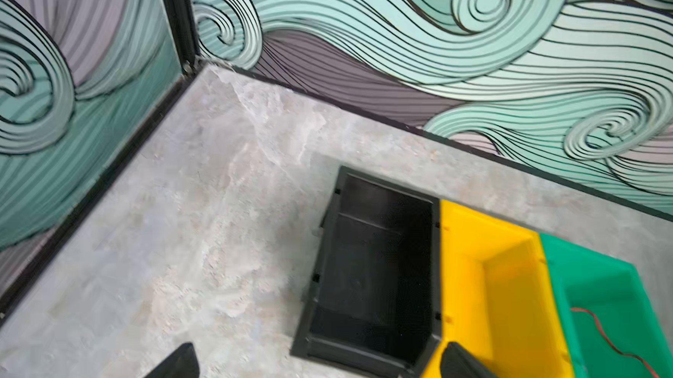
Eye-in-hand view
Operator: Which way should the green plastic bin @ [596, 282] slide to get farther from the centre of the photo, left or right?
Robot: Right
Operator: Splitting the image down the middle and listing items per half, on which half's list, right or left, does the yellow bin @ [499, 308] not appear?
Robot: Left
Operator: If something struck the yellow bin @ [499, 308] on its right as seen in the photo, would the yellow bin @ [499, 308] move toward the edge or the middle of the frame?
Robot: The middle
Operator: To move the green plastic bin @ [596, 282] toward the middle of the image, do I slide it left or right?
Robot: Left
